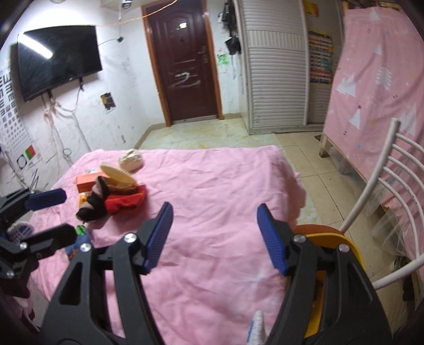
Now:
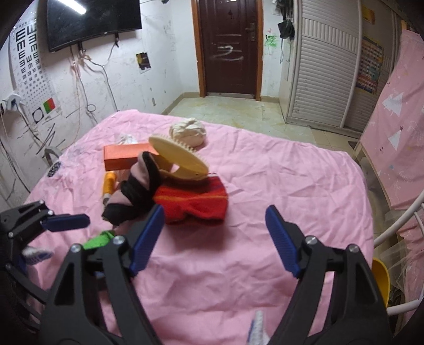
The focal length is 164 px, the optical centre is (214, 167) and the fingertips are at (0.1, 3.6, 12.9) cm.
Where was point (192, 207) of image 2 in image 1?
[122, 201]
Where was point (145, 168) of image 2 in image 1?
[99, 185]
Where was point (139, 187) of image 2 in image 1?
[97, 197]
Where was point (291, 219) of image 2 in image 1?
[193, 204]
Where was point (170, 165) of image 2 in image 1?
[117, 183]
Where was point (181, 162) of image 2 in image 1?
[120, 179]
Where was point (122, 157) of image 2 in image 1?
[87, 182]
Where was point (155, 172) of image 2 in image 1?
[105, 187]
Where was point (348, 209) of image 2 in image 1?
[246, 189]
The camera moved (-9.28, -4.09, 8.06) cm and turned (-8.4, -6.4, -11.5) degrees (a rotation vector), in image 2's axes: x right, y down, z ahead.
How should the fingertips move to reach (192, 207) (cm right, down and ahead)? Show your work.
Match in image 1: (122, 201)
Lens distortion: too large to triangulate
Depth ~ 13.6 cm
Right of the camera = (x - centre x) * depth / focal length = (192 - 214) * 13.6 / 164 = -1.8 cm
Down from the camera = (y - centre y) * depth / focal length = (207 - 167) * 13.6 / 164 = 3.3 cm
From the fingertips = (right, down, depth) - fingertips = (-1.8, 3.3, 13.6) - (0.1, 3.6, 12.9) = (-1.9, -0.3, 0.7) cm
Is that point where the fingertips would close? maybe
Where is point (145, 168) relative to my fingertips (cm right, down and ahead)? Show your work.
Match in image 1: (99, 185)
Lens distortion: large, but it has little effect on this depth
Corrected for the turn = (99, 185) rotated by (8.4, 6.4, 11.5) degrees = (125, 141)
Disparity in y = 141 - 168 = -27 px
Pixels from centre = 141 - 167 = -26 px
Depth = (focal length * move down - pixels from centre * move ahead) / disparity = (164 * (-4.09) - (-26) * 8.06) / (-27) = (-670.76 - (-209.56)) / (-27) = -461.2 / (-27) = 17.1 cm
Right of the camera ~ -7.7 cm
Down from the camera ~ 0.2 cm
From the fingertips = (right, down, depth) - fingertips = (-7.7, 0.2, 17.1) - (0.1, 3.6, 12.9) = (-7.8, -3.4, 4.2) cm
Is that point where the fingertips would close? no
